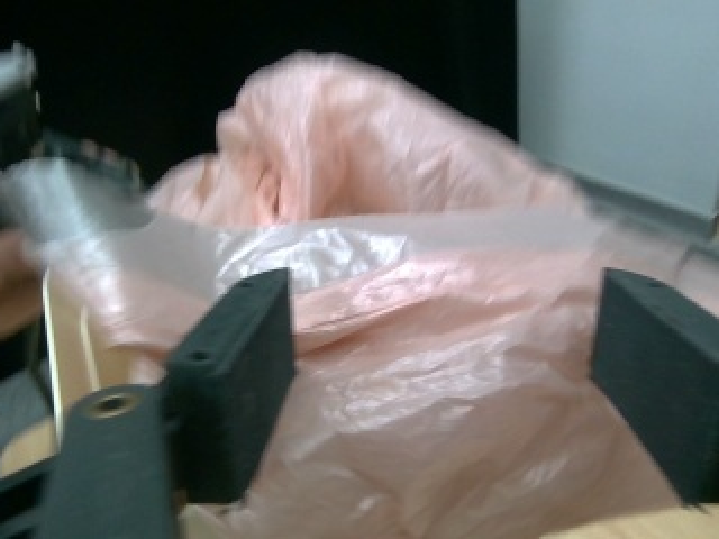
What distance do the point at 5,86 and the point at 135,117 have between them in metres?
1.061

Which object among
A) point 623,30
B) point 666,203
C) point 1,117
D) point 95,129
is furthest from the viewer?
point 666,203

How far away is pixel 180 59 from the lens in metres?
1.196

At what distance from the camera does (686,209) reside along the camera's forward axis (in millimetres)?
1423

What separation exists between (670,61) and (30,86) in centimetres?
149.0

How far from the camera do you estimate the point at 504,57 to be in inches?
55.10

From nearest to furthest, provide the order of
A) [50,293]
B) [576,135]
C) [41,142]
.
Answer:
1. [50,293]
2. [41,142]
3. [576,135]

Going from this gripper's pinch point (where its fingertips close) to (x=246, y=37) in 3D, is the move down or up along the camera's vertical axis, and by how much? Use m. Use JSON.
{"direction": "up", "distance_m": 0.585}

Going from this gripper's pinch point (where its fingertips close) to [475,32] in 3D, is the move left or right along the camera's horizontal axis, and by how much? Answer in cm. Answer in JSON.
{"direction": "right", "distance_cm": 31.9}

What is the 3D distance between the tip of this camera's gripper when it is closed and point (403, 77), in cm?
152.4

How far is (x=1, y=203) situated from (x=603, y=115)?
1643 mm

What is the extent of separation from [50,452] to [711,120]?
1.579m

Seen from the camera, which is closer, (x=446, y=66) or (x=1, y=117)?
(x=1, y=117)

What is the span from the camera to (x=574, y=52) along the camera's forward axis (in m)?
1.488

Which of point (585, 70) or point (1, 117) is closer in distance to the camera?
point (1, 117)

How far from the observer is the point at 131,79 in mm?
1172

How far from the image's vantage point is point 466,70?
144.7 cm

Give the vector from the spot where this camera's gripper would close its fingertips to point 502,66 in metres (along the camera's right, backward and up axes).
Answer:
(0.408, -1.312, 0.617)

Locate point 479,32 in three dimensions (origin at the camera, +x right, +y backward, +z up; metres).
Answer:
(0.352, -1.396, 0.693)

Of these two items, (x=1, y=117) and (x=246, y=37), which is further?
(x=246, y=37)

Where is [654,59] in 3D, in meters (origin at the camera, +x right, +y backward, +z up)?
(0.824, -1.287, 0.588)

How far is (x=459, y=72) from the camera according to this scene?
1.459 meters

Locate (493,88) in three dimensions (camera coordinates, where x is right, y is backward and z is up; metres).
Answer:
(0.415, -1.479, 0.561)

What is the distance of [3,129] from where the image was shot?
0.867 feet

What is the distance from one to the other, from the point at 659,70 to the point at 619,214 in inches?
18.95

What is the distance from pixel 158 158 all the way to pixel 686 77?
141.3cm

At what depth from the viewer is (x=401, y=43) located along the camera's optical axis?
1427mm
